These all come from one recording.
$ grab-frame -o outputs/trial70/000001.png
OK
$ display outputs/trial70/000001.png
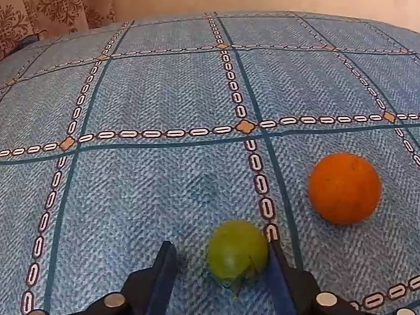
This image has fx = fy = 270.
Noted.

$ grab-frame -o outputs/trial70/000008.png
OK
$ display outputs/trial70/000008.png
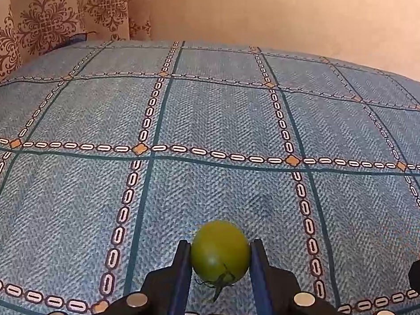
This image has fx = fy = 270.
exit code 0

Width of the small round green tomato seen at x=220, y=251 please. 26 mm
